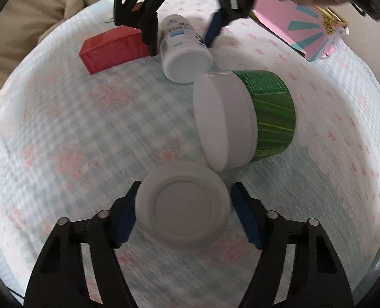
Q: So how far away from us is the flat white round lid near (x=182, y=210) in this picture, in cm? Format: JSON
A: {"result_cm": 8.6}
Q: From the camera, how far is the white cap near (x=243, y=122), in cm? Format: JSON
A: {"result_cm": 8.0}
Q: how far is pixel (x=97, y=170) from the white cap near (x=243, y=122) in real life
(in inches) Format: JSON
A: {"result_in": 5.0}
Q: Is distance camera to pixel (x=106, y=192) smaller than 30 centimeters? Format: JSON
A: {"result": true}
